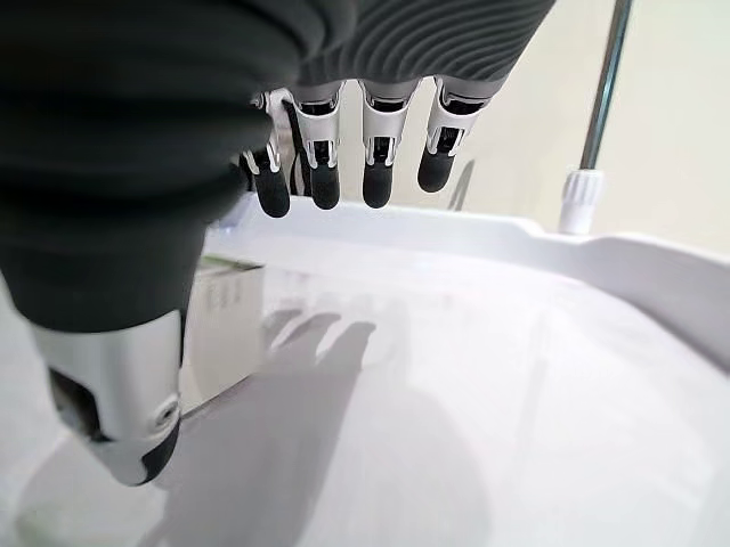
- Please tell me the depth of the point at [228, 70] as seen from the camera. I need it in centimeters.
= 3.5
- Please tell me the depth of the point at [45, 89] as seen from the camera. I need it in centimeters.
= 3.0
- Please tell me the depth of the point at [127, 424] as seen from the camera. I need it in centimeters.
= 5.1
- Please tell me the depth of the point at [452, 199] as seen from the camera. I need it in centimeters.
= 61.0
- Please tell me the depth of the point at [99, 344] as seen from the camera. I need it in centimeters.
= 4.4
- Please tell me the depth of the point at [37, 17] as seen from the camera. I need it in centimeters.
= 2.8
